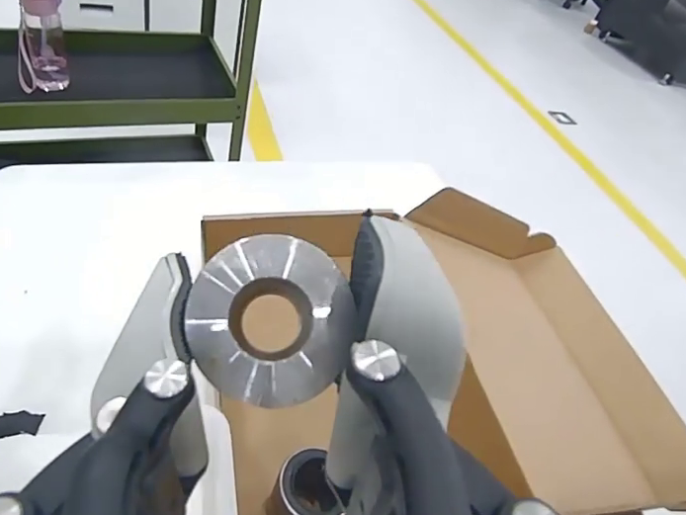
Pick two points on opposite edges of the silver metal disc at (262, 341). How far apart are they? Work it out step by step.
Physical size ≈ 4.0 cm
Edges: (243, 401), (297, 238)
Size in the image = √((297 − 243)² + (401 − 238)²) = 172 px
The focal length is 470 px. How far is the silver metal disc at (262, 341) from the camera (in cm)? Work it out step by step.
Distance from the camera = focal length × physical size ÷ size in the image = 470 × 4.0 ÷ 172 = 10.9 cm
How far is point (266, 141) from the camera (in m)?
1.694
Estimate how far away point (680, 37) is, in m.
2.421
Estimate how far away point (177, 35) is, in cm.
119.8
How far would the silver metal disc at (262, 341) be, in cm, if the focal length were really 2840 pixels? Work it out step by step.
Distance from the camera = focal length × physical size ÷ size in the image = 2840 × 4.0 ÷ 172 = 66.0 cm
